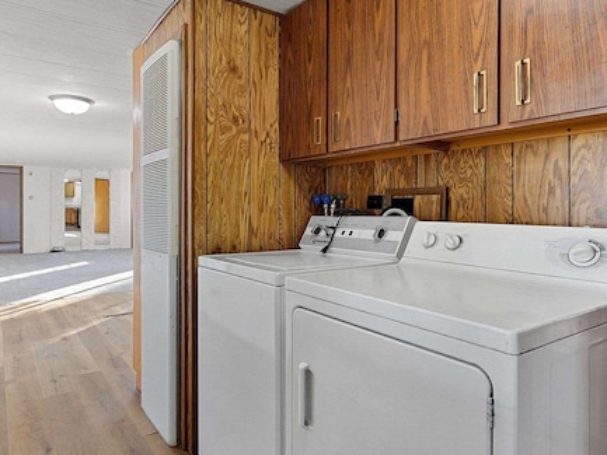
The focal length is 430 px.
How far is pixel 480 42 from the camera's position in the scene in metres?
1.36

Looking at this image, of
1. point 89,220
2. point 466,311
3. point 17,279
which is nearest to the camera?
point 466,311

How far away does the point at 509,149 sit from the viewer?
5.29 ft

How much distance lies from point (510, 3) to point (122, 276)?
649 cm

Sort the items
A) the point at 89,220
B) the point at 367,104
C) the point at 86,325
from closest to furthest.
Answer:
the point at 367,104 → the point at 86,325 → the point at 89,220

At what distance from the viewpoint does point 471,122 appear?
140 centimetres

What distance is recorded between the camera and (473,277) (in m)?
1.42

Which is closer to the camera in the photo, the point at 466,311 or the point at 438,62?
the point at 466,311

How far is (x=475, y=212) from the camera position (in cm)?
172

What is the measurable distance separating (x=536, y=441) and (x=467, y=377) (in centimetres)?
16

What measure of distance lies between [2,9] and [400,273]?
234 centimetres

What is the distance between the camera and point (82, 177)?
10306 mm

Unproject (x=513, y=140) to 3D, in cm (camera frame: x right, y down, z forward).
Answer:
(75, -31, 157)

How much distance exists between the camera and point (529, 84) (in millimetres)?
1263

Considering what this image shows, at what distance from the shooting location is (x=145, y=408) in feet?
7.72

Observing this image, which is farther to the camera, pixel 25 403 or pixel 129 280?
pixel 129 280

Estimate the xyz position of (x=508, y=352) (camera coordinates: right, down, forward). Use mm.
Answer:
(373, 227, 820)

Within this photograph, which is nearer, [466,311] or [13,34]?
[466,311]

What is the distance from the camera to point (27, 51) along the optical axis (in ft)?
8.64

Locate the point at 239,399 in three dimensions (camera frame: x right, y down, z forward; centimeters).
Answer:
(-24, 64, 162)

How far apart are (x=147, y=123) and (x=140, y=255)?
75cm

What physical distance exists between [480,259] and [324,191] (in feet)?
3.51

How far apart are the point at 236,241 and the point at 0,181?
34.2 feet
